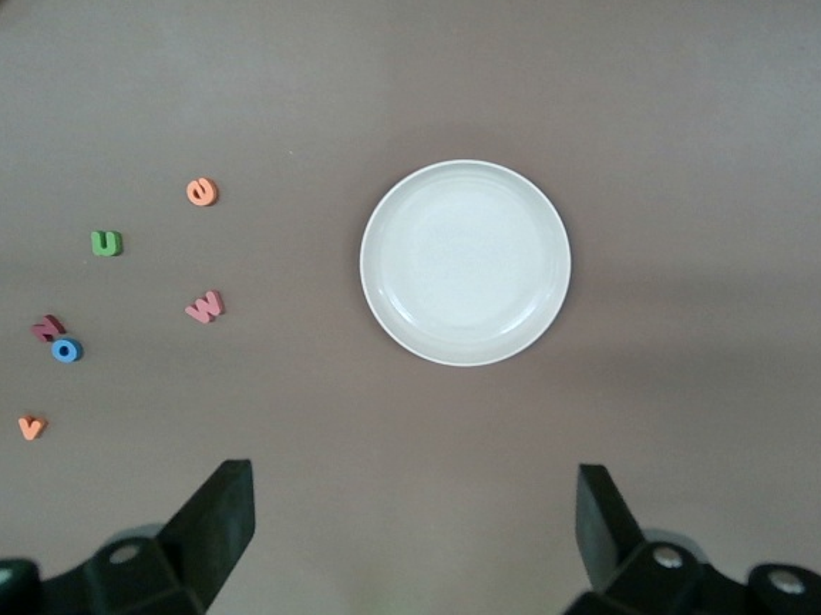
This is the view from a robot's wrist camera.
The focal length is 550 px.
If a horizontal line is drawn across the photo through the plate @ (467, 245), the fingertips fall below it.
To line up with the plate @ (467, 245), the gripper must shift right.
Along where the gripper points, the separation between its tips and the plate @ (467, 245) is 38 cm.
